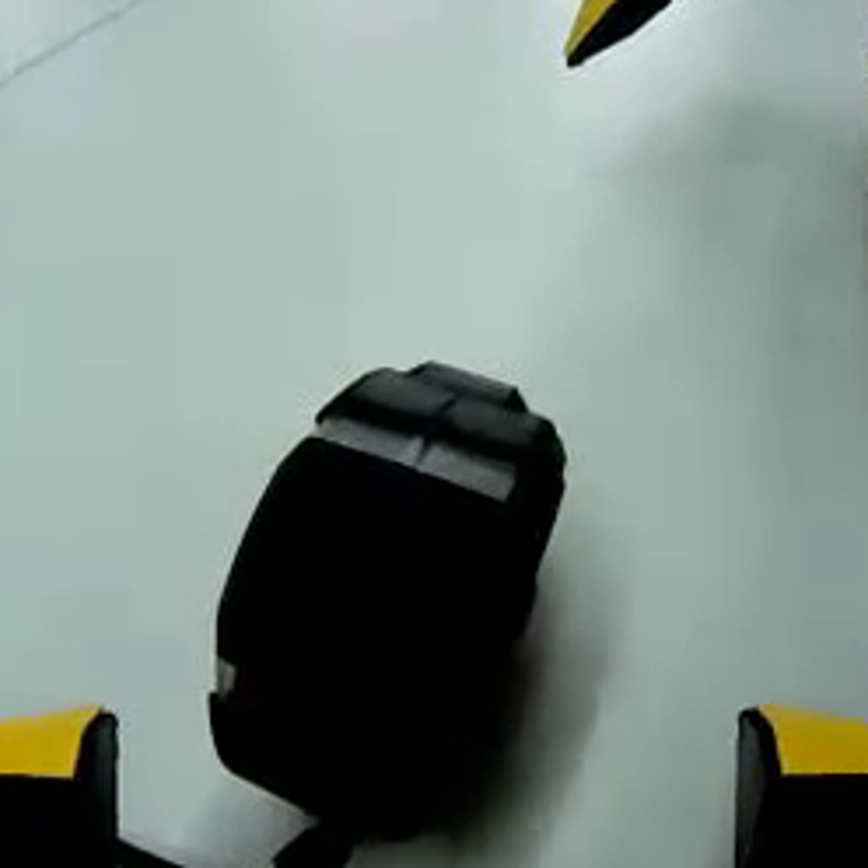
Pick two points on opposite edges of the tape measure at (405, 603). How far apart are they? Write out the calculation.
True size ~ 4.4 cm
Opposite edges: (239, 548), (518, 641)
Size in pixels = sqrt((518 - 239)**2 + (641 - 548)**2) = 294 px
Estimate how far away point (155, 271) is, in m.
0.269
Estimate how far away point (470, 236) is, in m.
0.289
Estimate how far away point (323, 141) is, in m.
0.334
